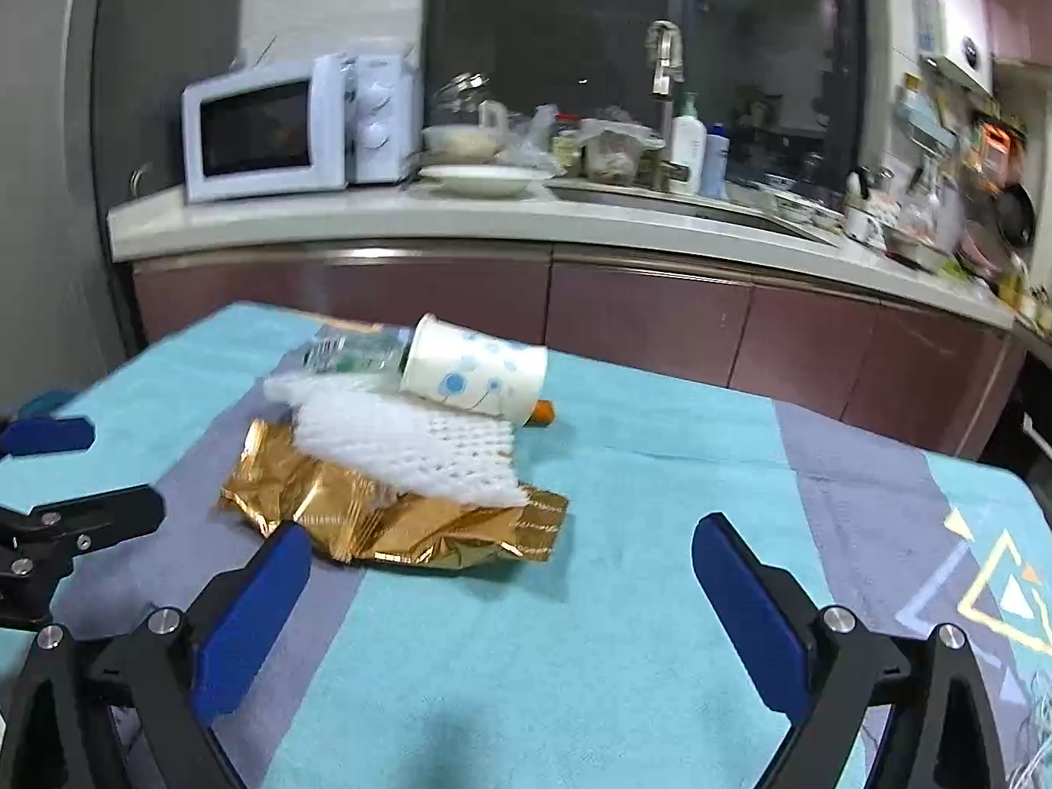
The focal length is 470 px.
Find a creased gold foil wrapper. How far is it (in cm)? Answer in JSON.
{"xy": [352, 518], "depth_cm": 22.0}
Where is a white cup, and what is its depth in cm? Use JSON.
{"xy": [454, 366], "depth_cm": 25.5}
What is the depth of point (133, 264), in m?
0.614
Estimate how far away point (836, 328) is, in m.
0.710
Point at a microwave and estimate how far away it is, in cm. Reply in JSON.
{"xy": [331, 121], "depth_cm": 64.5}
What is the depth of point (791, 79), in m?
1.047
